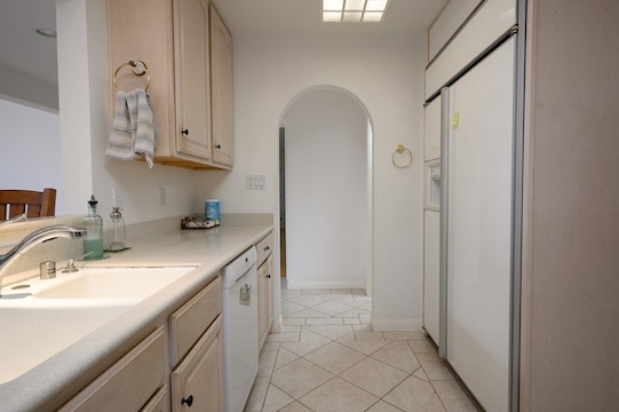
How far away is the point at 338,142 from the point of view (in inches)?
137

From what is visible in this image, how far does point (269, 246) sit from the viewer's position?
7.29 ft

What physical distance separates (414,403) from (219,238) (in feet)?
4.63

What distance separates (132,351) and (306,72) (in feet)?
7.27

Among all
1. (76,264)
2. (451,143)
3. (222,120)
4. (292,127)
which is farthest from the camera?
(292,127)

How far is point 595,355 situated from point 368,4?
224 centimetres

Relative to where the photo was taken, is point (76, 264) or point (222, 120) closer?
point (76, 264)

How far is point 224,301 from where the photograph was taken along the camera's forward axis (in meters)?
1.23

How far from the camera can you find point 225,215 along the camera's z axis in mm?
2440

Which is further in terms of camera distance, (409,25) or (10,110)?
(10,110)

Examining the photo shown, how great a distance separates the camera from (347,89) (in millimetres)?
2344

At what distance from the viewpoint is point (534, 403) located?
1130 mm

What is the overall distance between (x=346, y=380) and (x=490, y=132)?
1.60m

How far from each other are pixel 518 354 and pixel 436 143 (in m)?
1.32

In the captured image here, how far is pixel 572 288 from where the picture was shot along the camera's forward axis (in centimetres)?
111

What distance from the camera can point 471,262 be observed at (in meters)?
1.52

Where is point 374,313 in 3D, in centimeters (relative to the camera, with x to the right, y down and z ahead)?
(54, 88, 239)

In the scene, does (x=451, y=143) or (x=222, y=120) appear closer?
(x=451, y=143)

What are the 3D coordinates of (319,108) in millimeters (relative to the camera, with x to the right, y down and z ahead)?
(131, -1157, 3461)

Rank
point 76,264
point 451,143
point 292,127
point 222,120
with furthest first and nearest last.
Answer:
point 292,127
point 222,120
point 451,143
point 76,264

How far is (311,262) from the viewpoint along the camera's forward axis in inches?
141

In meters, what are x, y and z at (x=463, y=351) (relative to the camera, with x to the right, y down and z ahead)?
(0.87, 0.82, 1.61)

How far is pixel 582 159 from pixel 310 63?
6.26ft
